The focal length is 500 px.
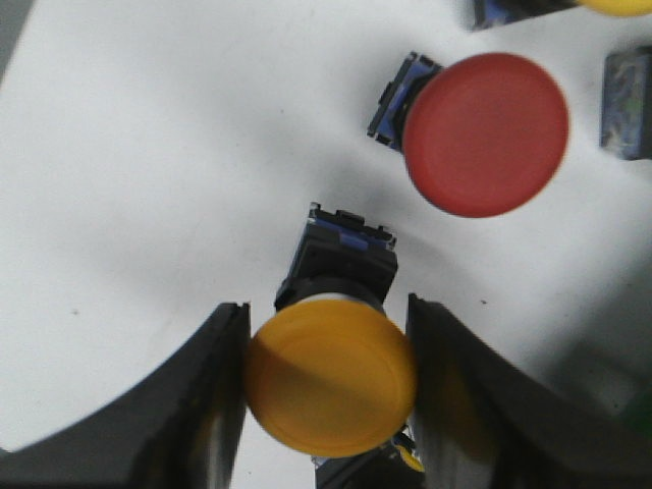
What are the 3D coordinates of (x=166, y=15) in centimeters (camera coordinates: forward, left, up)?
(17.4, 5.6, 7.1)

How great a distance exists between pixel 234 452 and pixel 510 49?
0.158 metres

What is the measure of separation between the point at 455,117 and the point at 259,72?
0.091 m

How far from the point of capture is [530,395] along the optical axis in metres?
0.080

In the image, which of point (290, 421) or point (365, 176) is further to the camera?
point (365, 176)

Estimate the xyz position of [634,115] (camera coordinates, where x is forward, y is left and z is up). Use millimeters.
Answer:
(167, -102, 35)

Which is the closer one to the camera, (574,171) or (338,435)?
(338,435)

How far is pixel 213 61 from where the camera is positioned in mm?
179

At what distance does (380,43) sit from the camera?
0.585ft

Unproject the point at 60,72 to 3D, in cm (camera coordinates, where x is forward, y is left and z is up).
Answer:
(18.0, 9.5, 5.3)

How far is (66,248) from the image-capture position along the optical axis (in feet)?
0.653

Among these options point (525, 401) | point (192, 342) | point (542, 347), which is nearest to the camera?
point (525, 401)

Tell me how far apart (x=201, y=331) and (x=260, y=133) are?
0.321ft

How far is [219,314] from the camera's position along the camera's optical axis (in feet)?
0.385

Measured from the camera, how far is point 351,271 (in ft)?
0.536

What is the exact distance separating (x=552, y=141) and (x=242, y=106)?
0.110 meters

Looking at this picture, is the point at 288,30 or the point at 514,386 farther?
the point at 288,30

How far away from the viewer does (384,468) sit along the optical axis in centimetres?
18.5

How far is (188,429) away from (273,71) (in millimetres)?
136

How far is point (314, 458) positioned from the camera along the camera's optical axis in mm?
209

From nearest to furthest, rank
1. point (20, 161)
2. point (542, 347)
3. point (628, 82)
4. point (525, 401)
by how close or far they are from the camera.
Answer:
1. point (525, 401)
2. point (628, 82)
3. point (20, 161)
4. point (542, 347)

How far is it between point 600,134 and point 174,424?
0.183 metres

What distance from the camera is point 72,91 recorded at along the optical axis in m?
0.181
